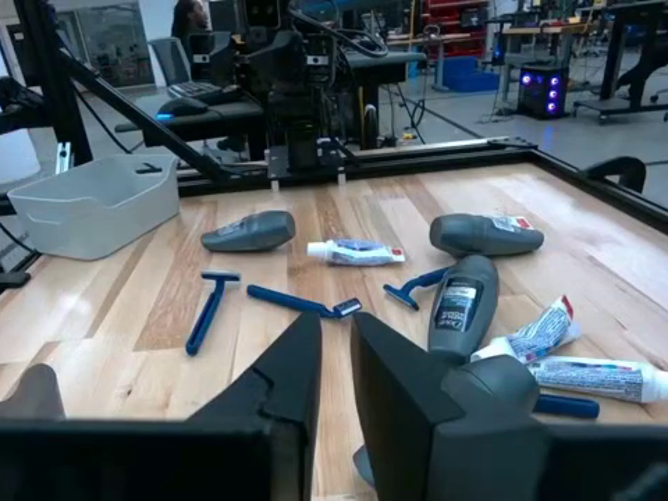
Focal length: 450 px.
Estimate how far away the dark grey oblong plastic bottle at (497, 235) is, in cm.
46.6
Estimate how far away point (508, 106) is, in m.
4.683
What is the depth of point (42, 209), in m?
0.530
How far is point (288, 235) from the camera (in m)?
0.516
